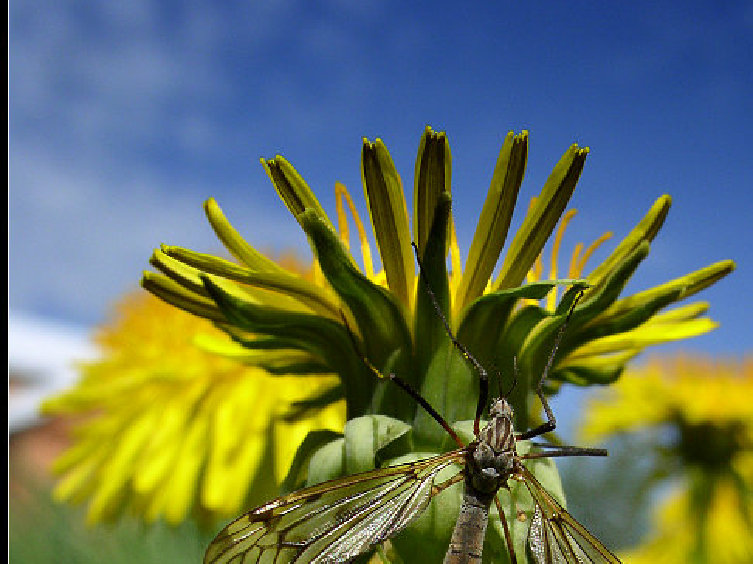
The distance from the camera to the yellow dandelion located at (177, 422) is 13 cm.
